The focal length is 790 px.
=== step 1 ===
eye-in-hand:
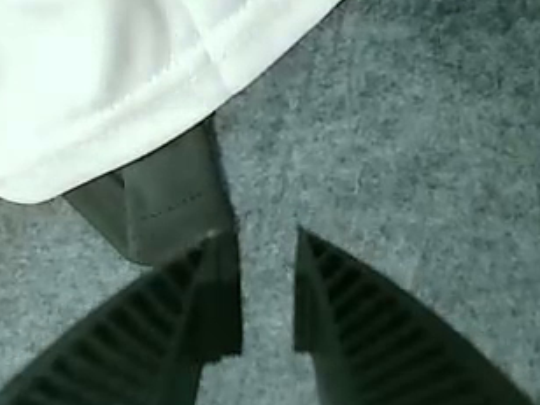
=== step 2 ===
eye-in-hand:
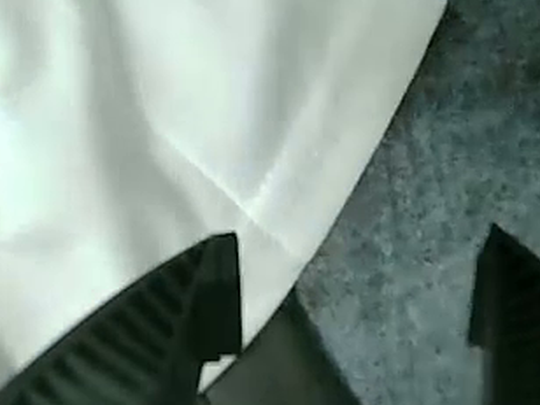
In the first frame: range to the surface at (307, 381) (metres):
0.25
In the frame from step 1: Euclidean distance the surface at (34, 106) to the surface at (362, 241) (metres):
0.10
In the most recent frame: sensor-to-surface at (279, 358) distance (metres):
0.18
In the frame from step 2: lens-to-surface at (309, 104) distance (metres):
0.17
